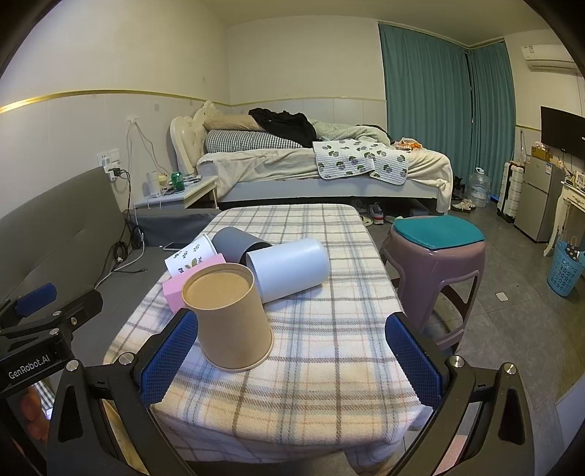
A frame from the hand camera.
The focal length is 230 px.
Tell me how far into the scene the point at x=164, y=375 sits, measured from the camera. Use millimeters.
It's roughly 67 mm from the lens.
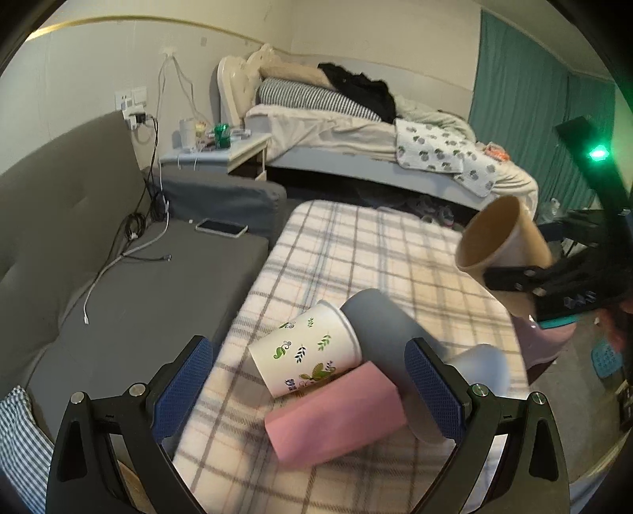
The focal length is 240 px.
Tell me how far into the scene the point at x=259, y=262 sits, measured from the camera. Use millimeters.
It's roughly 683 mm from the lens.
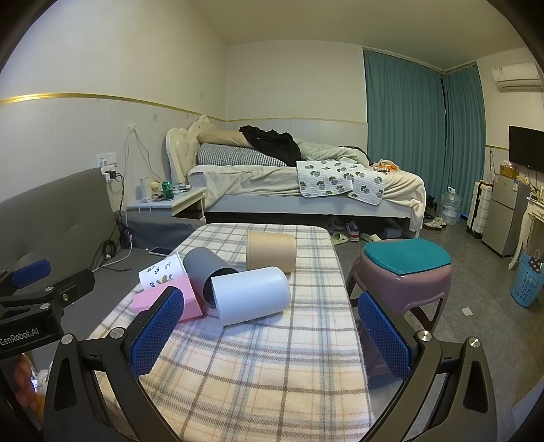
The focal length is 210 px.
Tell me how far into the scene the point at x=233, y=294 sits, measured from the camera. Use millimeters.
It's roughly 255 mm from the lens.
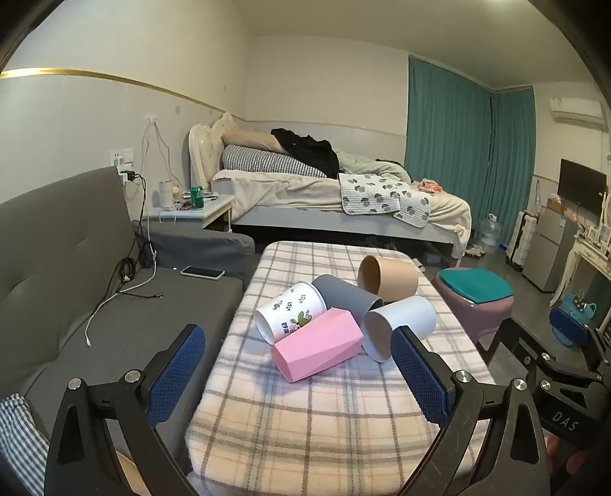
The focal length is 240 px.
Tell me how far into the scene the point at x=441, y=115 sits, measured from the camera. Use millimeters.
It's roughly 2346 mm from the lens.
